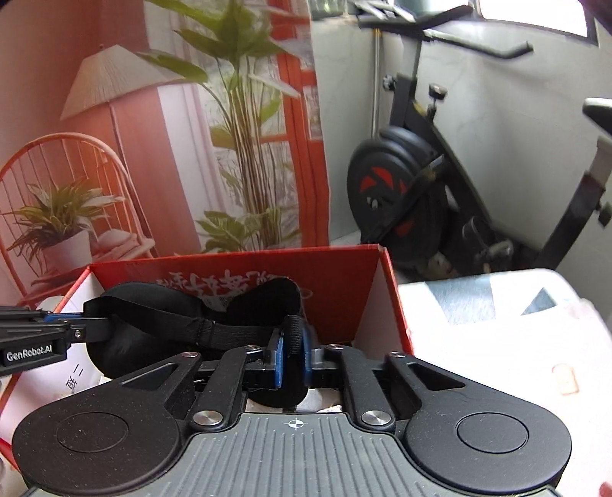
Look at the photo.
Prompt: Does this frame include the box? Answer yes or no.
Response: yes

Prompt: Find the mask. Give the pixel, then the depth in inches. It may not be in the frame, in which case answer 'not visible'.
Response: (199, 301), 10.4 inches

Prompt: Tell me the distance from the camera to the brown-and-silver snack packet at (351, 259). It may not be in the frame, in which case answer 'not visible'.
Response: not visible

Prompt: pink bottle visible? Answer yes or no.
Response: no

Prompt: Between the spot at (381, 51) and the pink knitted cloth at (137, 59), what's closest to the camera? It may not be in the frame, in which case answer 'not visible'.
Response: not visible

